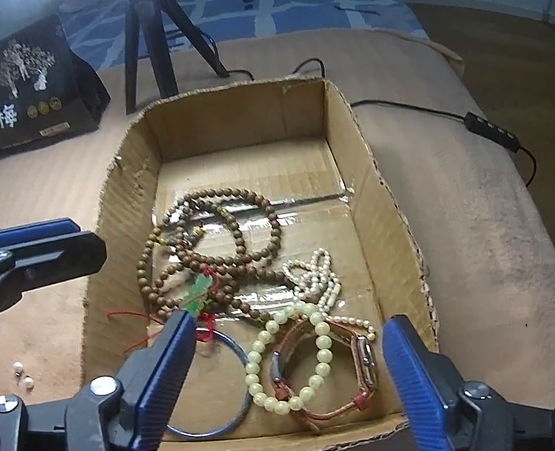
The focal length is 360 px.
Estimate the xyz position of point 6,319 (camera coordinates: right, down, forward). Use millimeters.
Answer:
(-244, 85, 246)

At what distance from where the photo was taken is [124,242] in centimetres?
23.1

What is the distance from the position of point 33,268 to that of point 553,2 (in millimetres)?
2194

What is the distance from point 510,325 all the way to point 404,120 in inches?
8.73

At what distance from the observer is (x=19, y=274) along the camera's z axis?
0.108 metres

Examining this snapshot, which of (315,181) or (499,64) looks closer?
(315,181)

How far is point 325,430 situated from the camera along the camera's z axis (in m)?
0.168

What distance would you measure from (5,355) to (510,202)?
0.459 m

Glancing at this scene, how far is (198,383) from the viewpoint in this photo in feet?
0.659

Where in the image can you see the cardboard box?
[390,190]

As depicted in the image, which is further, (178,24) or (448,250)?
(178,24)

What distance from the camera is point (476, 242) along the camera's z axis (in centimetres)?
24.5

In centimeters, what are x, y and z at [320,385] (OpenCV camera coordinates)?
(2.1, 8.0, 16.7)

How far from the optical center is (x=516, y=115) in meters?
0.829

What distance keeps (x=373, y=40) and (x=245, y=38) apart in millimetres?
191

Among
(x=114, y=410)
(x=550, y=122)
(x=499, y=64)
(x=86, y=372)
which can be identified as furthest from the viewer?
(x=499, y=64)

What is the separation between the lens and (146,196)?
27.9cm

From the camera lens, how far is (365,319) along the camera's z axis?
8.36 inches

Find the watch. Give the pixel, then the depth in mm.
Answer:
(364, 362), 173 mm
